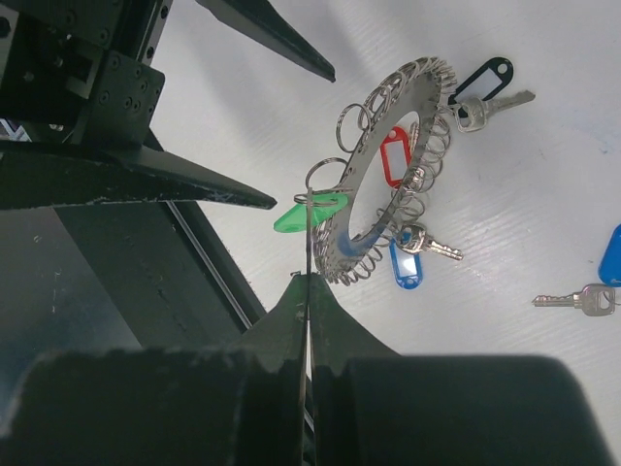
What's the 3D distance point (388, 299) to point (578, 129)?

About 18.6 centimeters

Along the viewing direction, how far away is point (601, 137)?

About 25.2 centimeters

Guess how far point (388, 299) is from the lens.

About 32.6 centimeters

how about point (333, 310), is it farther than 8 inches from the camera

No

